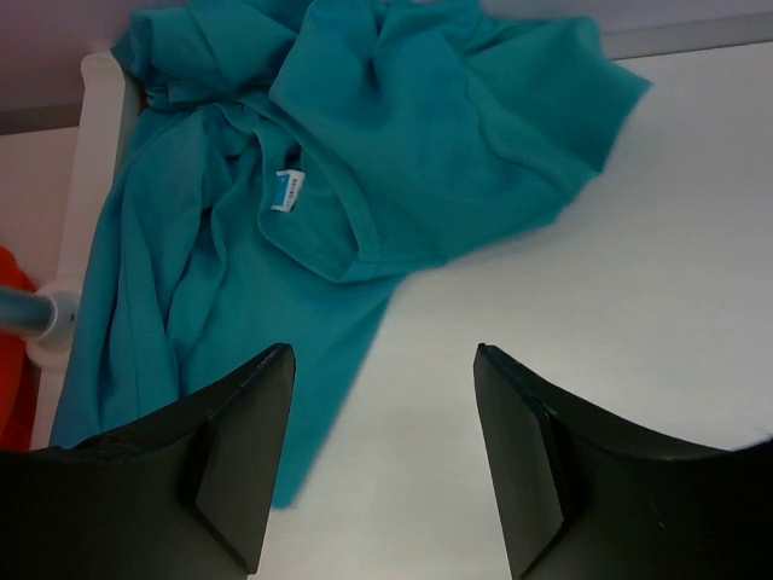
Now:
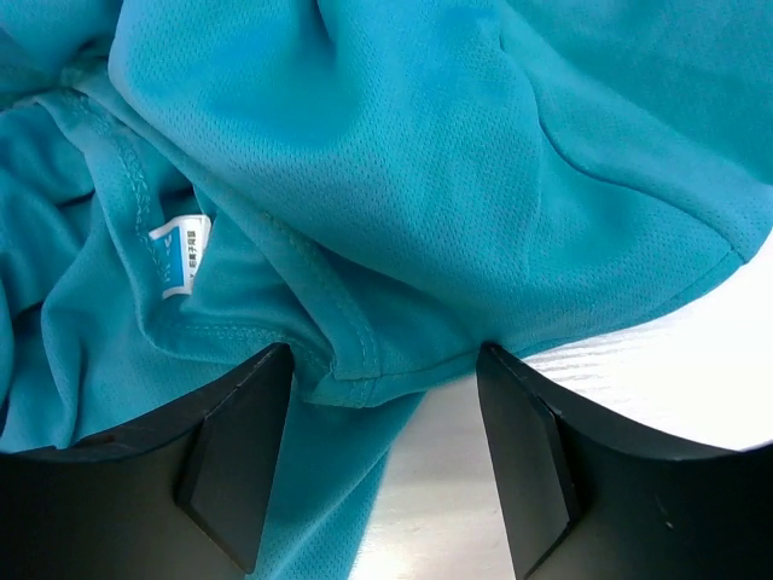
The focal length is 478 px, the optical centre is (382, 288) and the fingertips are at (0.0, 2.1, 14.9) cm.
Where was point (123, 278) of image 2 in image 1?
[253, 200]
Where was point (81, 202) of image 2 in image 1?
[234, 159]
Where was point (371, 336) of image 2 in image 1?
[377, 240]
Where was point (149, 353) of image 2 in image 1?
[261, 241]
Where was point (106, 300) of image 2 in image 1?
[242, 211]
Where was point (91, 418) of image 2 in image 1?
[230, 270]
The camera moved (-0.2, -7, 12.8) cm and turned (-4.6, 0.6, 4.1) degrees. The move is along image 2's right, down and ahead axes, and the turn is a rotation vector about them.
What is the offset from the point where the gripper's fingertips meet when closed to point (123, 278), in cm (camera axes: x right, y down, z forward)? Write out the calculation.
Match in image 1: (253, 200)
Lens distortion: small
Corrected for the turn = (253, 200) rotated by (4.6, -0.6, -4.1) degrees = (238, 169)
Parallax in x = 238 − 123 = 115 px
Pixels from centre = 238 − 382 = -144 px
Depth = (focal length × move right − pixels from centre × move ahead) ÷ parallax = (478 × (-0.2) − (-144) × 12.8) ÷ 115 = (-95.6 − (-1843.2)) ÷ 115 = 1747.6 ÷ 115 = 15.2 cm
Right of the camera = (x − centre x) × depth ÷ focal length = (123 − 382) × 15.2 ÷ 478 = -8.2 cm
Down from the camera = (y − centre y) × depth ÷ focal length = (278 − 288) × 15.2 ÷ 478 = -0.3 cm
From the fingertips = (right, down, depth) − fingertips = (-8.2, -0.3, 15.2) − (0.0, 2.1, 14.9) = (-8.2, -2.4, 0.3) cm
If I closed now, would that point be between the fingertips? no
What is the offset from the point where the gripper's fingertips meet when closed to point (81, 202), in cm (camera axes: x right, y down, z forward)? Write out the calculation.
Match in image 1: (234, 159)
Lens distortion: small
Corrected for the turn = (234, 159) rotated by (4.6, -0.6, -4.1) degrees = (214, 128)
Parallax in x = 214 − 81 = 133 px
Pixels from centre = 214 − 382 = -168 px
Depth = (focal length × move right − pixels from centre × move ahead) ÷ parallax = (478 × (-0.2) − (-168) × 12.8) ÷ 133 = (-95.6 − (-2150.4)) ÷ 133 = 2054.8 ÷ 133 = 15.4 cm
Right of the camera = (x − centre x) × depth ÷ focal length = (81 − 382) × 15.4 ÷ 478 = -9.7 cm
Down from the camera = (y − centre y) × depth ÷ focal length = (202 − 288) × 15.4 ÷ 478 = -2.8 cm
From the fingertips = (right, down, depth) − fingertips = (-9.7, -2.8, 15.4) − (0.0, 2.1, 14.9) = (-9.7, -4.9, 0.5) cm
If I closed now, would that point be between the fingertips? no
